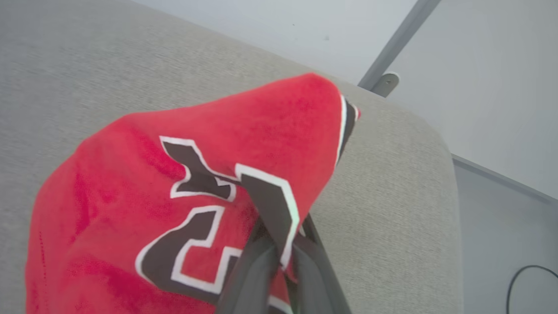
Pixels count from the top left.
How far is pixel [395, 158] from me, looking through this camera? Roughly is fine. around 32 centimetres
distance from camera to pixel [456, 19]? Roughly is fine. around 45 centimetres
What's the z-distance of pixel [426, 62] from the camera? Roughly is fine. around 54 centimetres
Say the depth of pixel [477, 21]. Roughly is fine. around 45 centimetres
Let me know the depth of pixel [452, 30]. Roughly is fine. around 47 centimetres
